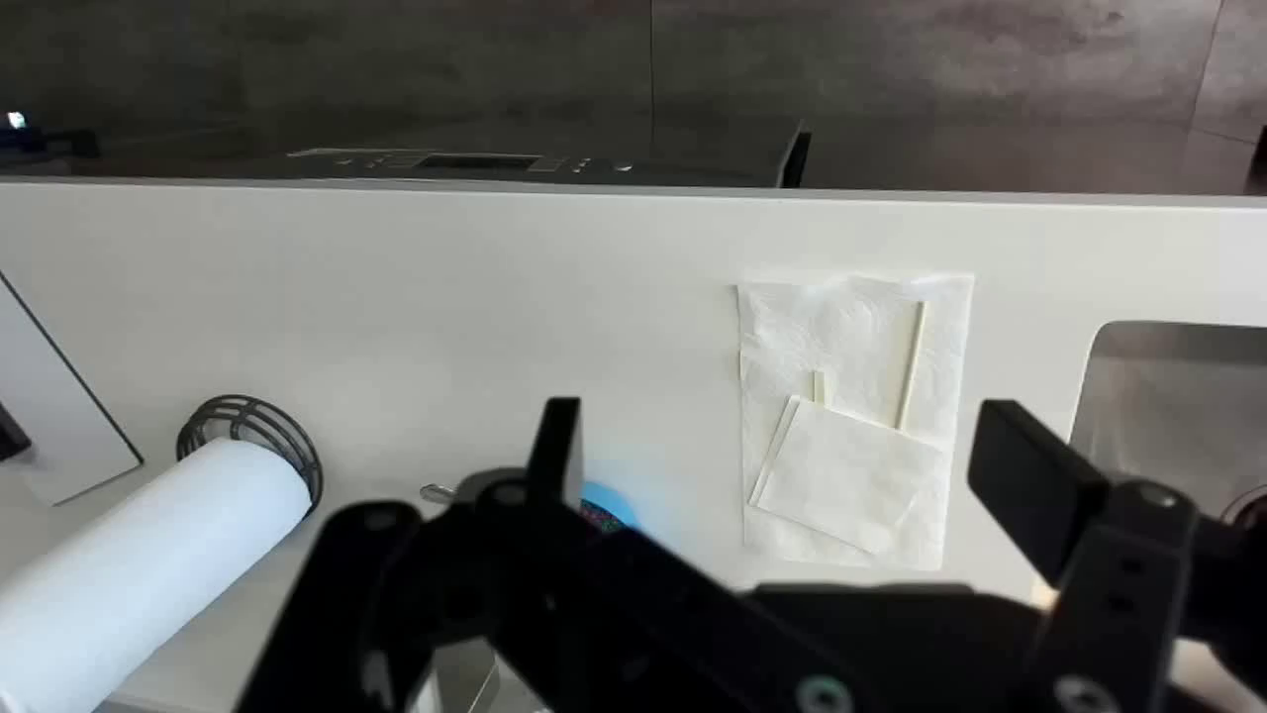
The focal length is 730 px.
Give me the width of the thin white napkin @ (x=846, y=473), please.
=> I'd put it at 12.4 cm.
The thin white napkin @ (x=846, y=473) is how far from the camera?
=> 63.4 cm, roughly.
